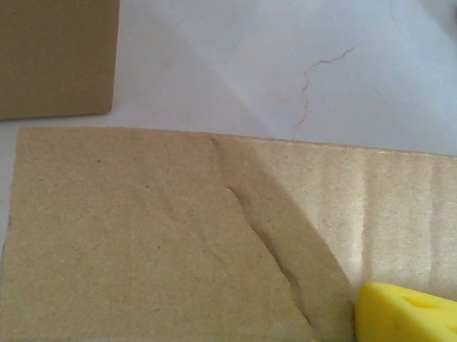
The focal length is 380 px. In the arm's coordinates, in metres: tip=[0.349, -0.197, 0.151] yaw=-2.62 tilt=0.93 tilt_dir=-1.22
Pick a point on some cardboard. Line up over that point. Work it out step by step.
Cardboard: pixel (158, 253)
Where the gripper would land: (183, 305)
Error right in the image: about -0.009 m
Error up in the image: about 0.009 m
Image right, in the arm's axes = (cos(yaw), sin(yaw)) = (cos(-2.62), sin(-2.62)) = (-0.867, -0.498)
Image up, in the arm's axes = (-sin(yaw), cos(yaw)) = (0.498, -0.867)
Move = error right * image right + error up * image up = -0.009 * (-0.867, -0.498) + 0.009 * (0.498, -0.867) = (0.012, -0.003) m
New position = tip + move = (0.349, -0.197) + (0.012, -0.003) = (0.361, -0.200) m
Length of the move = sqrt(0.012^2 + (-0.003)^2) = 0.012 m
Lined up before the move (within 0.02 m)? 0.012 < 0.02, so yes
